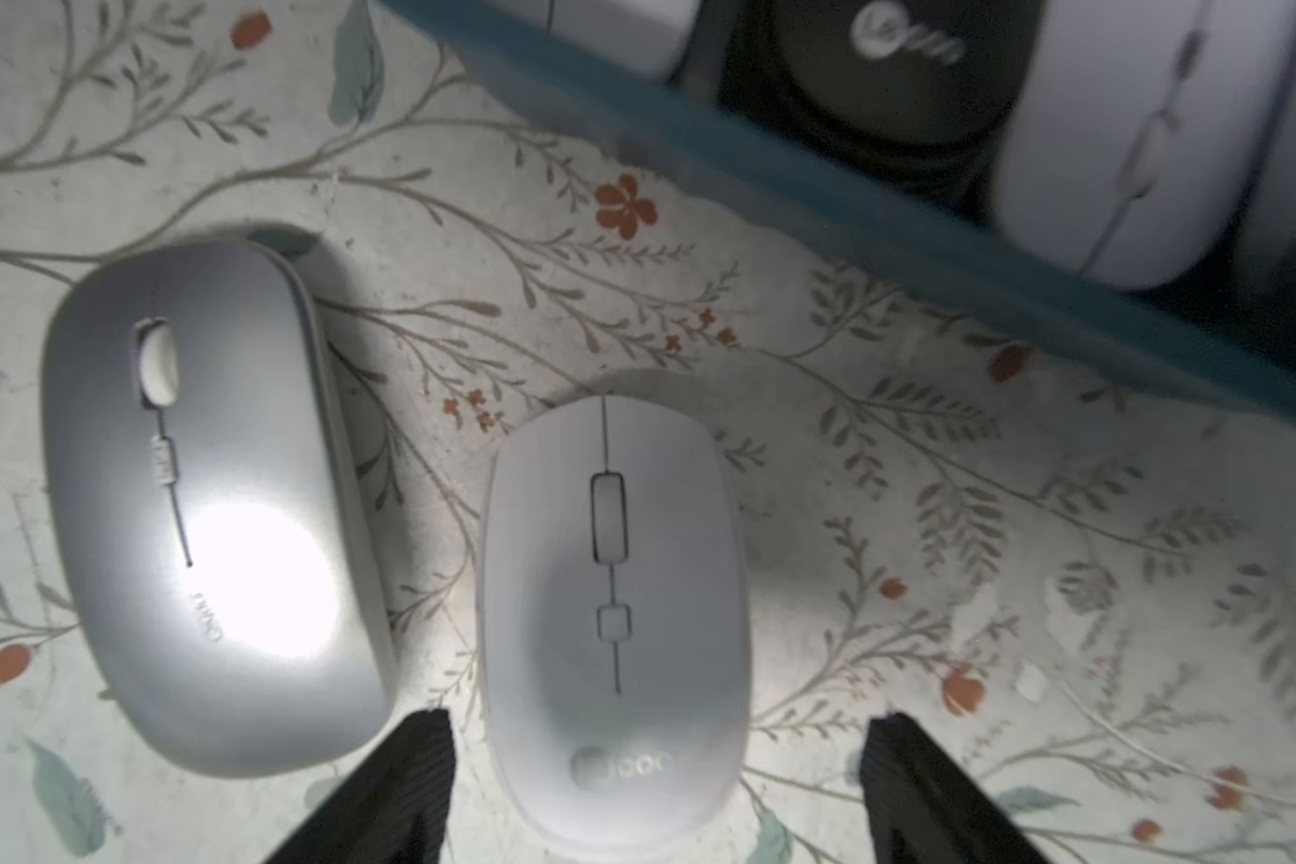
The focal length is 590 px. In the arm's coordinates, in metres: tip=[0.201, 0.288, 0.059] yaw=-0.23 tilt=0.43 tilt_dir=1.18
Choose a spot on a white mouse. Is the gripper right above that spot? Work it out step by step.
White mouse: pixel (612, 558)
Going straight down, the gripper lands at: (663, 674)
Error right in the picture ≈ -0.010 m
Error up in the picture ≈ 0.021 m
Picture right, in the arm's axes = (cos(yaw), sin(yaw)) = (cos(-0.23), sin(-0.23)) = (0.974, -0.228)
Picture up, in the arm's axes = (-sin(yaw), cos(yaw)) = (0.228, 0.974)
Move = error right × picture right + error up × picture up = -0.010 × (0.974, -0.228) + 0.021 × (0.228, 0.974) = (-0.005, 0.023) m
Goal = tip + move = (0.201, 0.288) + (-0.005, 0.023) = (0.196, 0.311) m
Distance to move = √((-0.005)² + 0.023²) = 0.024 m
Lined up (within 0.02 m)? 0.024 ≥ 0.02, so no
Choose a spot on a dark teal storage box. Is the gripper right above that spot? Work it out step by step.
Dark teal storage box: pixel (1164, 348)
Going straight down, the gripper lands at: (663, 674)
Error right in the picture ≈ 0.067 m
Error up in the picture ≈ 0.059 m
Picture right, in the arm's axes = (cos(yaw), sin(yaw)) = (cos(-0.23), sin(-0.23)) = (0.974, -0.228)
Picture up, in the arm's axes = (-sin(yaw), cos(yaw)) = (0.228, 0.974)
Move = error right × picture right + error up × picture up = 0.067 × (0.974, -0.228) + 0.059 × (0.228, 0.974) = (0.079, 0.042) m
Goal = tip + move = (0.201, 0.288) + (0.079, 0.042) = (0.280, 0.330) m
Distance to move = √(0.079² + 0.042²) = 0.089 m
Lined up (within 0.02 m)? 0.089 ≥ 0.02, so no
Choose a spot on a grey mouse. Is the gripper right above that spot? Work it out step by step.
Grey mouse: pixel (206, 507)
Going straight down, the gripper lands at: (663, 674)
Error right in the picture ≈ -0.088 m
Error up in the picture ≈ 0.031 m
Picture right, in the arm's axes = (cos(yaw), sin(yaw)) = (cos(-0.23), sin(-0.23)) = (0.974, -0.228)
Picture up, in the arm's axes = (-sin(yaw), cos(yaw)) = (0.228, 0.974)
Move = error right × picture right + error up × picture up = -0.088 × (0.974, -0.228) + 0.031 × (0.228, 0.974) = (-0.079, 0.050) m
Goal = tip + move = (0.201, 0.288) + (-0.079, 0.050) = (0.122, 0.338) m
Distance to move = √((-0.079)² + 0.050²) = 0.093 m
Lined up (within 0.02 m)? 0.093 ≥ 0.02, so no
